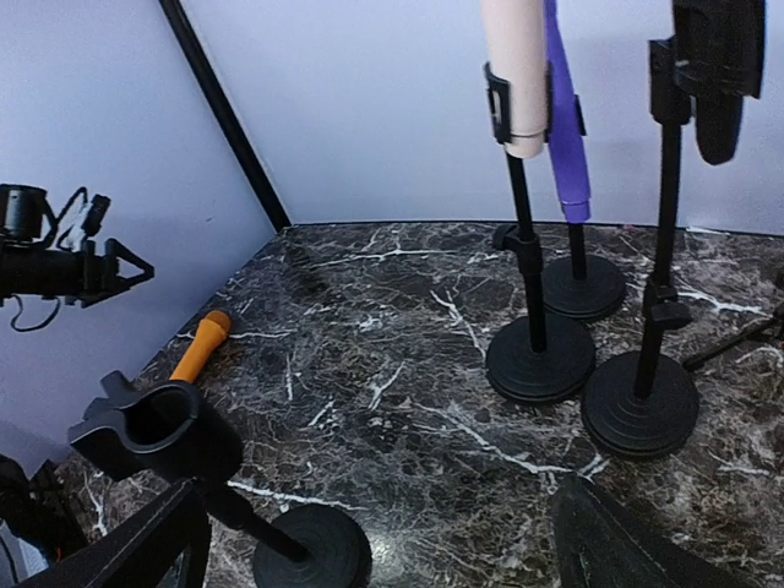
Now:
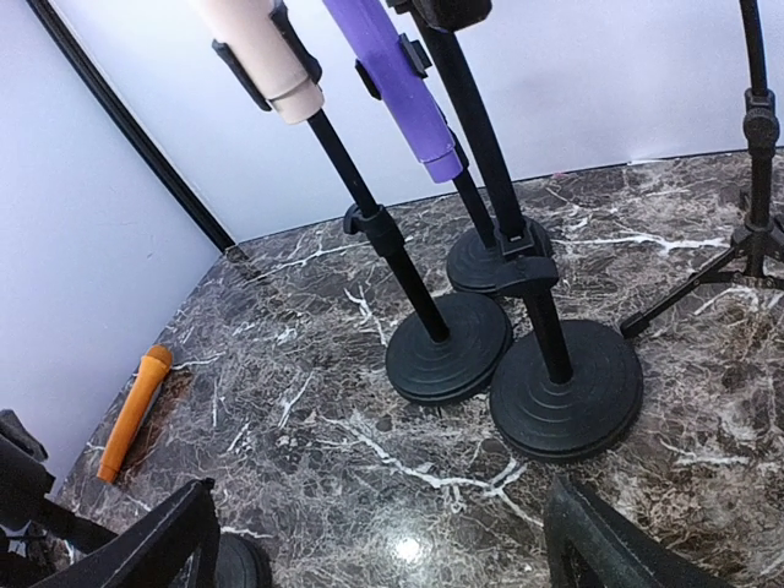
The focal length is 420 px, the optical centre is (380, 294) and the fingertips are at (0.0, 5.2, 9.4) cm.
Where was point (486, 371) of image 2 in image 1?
[578, 382]
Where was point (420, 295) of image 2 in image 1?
[537, 312]
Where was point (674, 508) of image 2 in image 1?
[717, 501]
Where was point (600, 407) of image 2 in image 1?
[669, 421]
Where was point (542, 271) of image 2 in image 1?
[677, 313]
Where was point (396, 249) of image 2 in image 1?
[536, 272]
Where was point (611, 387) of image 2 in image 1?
[677, 407]
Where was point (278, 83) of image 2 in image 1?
[528, 126]
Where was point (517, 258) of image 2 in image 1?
[664, 301]
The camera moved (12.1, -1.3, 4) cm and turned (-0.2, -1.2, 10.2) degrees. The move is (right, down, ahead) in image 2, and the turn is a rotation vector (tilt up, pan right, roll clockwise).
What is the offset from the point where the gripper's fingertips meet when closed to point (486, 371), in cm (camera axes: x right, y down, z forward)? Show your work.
Match in image 1: (578, 382)
Lens distortion: too large to triangulate
Depth by eye ≈ 30.9 cm
Right of the camera ≈ 8.1 cm
Down from the camera ≈ 5.9 cm
Offset = (right, down, depth) - fingertips = (8.1, 5.9, 30.9) - (0.0, 5.2, 9.4) = (8.1, 0.7, 21.5) cm
If I closed now, would that point be between the fingertips? no
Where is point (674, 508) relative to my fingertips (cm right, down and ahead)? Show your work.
Match in image 1: (717, 501)
Lens distortion: too large to triangulate
Depth by eye ≈ 17.8 cm
Right of the camera ≈ 16.9 cm
Down from the camera ≈ 12.3 cm
Offset = (right, down, depth) - fingertips = (16.9, 12.3, 17.8) - (0.0, 5.2, 9.4) = (16.9, 7.1, 8.4) cm
If I closed now, would that point be between the fingertips? no
